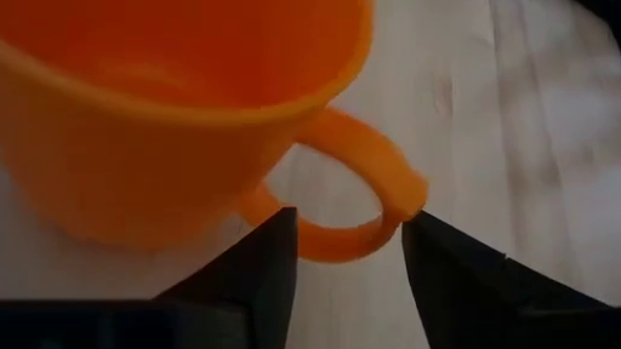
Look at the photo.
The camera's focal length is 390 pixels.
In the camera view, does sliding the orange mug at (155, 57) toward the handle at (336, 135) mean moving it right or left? right
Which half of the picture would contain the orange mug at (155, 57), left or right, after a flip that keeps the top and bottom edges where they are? right
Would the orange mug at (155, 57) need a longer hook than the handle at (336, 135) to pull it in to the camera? yes
